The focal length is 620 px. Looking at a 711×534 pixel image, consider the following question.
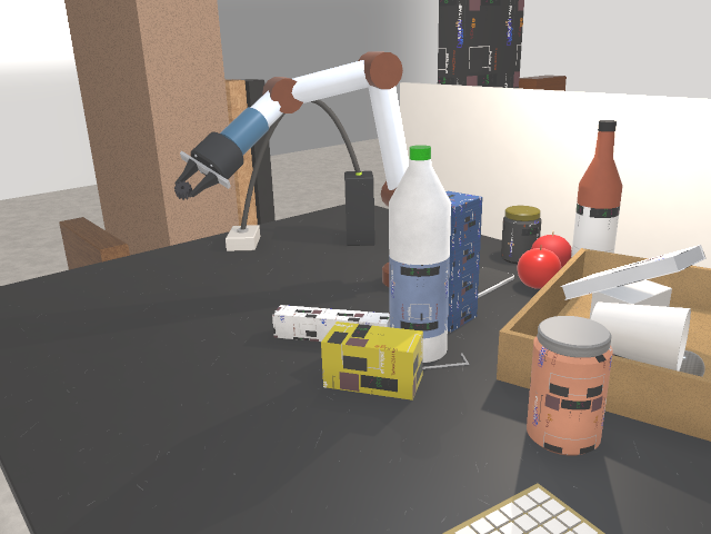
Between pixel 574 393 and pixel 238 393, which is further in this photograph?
pixel 238 393

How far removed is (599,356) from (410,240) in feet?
0.97

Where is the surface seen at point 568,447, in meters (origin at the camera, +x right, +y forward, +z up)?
(0.240, 0.696, -0.204)

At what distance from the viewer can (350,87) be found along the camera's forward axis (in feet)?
3.46

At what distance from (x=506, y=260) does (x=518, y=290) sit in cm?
16.0

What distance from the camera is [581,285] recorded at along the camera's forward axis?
935mm

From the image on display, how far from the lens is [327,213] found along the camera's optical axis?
5.569 ft

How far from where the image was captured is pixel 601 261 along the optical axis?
112.2 cm

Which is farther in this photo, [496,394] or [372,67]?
[372,67]

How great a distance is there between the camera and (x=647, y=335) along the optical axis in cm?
74.5

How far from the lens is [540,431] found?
2.328 ft

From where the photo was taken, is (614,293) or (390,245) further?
(614,293)

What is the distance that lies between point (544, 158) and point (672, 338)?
0.85 meters

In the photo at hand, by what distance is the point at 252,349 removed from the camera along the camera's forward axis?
3.170ft

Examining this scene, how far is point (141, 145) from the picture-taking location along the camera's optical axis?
6.977 ft

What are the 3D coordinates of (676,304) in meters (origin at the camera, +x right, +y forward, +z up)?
(0.558, 1.072, -0.065)

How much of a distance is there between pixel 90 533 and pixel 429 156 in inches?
23.54
